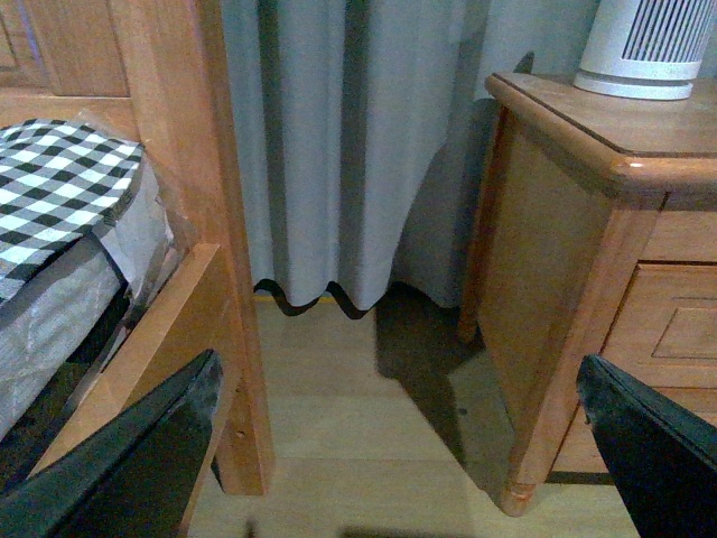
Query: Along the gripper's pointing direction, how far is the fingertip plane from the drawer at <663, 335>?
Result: 258 millimeters.
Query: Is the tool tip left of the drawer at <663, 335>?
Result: Yes.
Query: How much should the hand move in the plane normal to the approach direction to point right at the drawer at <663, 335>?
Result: Right 282 millimeters, down 191 millimeters.
